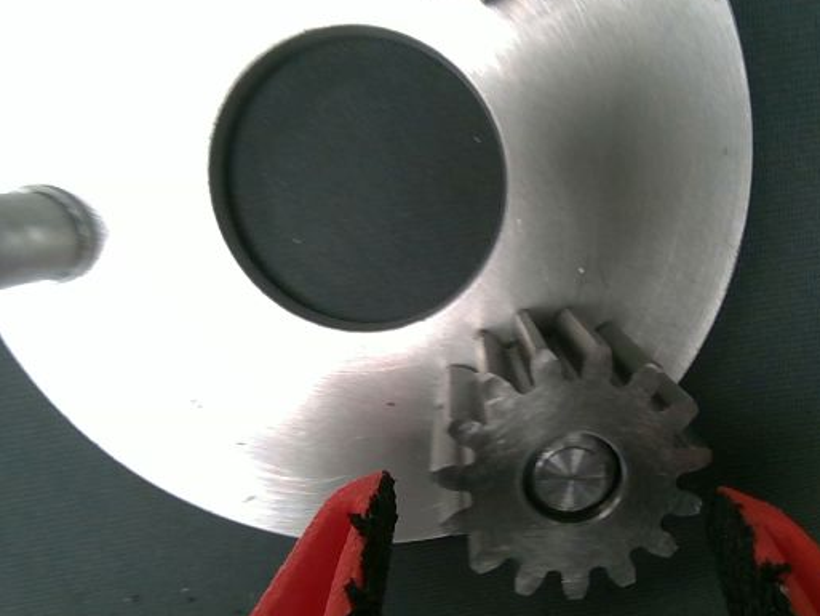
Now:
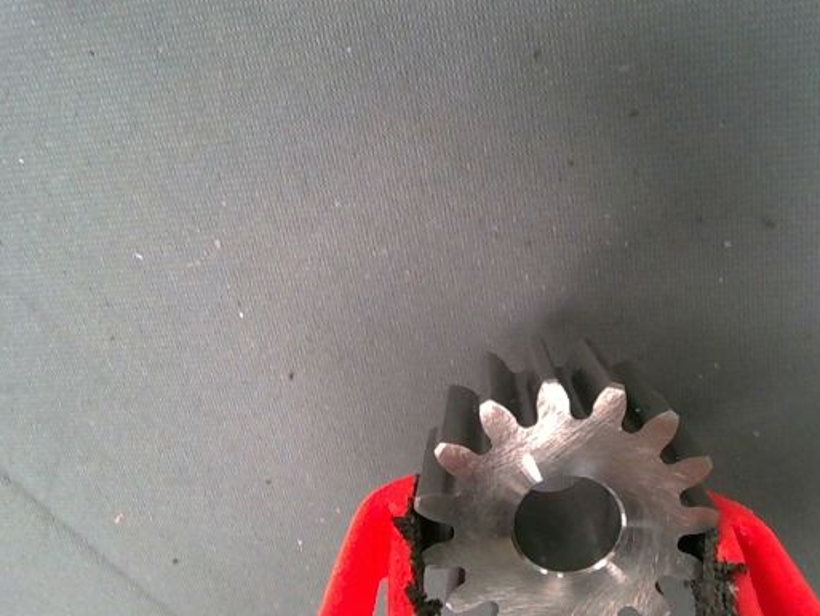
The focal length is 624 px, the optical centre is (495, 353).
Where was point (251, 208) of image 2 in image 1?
out of view
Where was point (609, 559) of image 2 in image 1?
moved
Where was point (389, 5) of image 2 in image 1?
out of view
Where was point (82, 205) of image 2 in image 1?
out of view
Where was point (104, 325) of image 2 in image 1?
out of view
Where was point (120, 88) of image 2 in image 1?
out of view
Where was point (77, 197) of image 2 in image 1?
out of view
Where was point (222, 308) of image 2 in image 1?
out of view
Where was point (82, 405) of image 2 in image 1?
out of view
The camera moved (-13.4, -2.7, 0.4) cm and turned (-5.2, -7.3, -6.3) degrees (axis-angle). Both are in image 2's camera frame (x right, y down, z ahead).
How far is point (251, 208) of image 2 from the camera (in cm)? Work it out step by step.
Match in image 1: out of view, so can't triangulate
Depth ≈ 11.7 cm
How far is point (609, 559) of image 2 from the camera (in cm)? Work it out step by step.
Match in image 1: it moved, so can't triangulate
Depth ≈ 8.6 cm
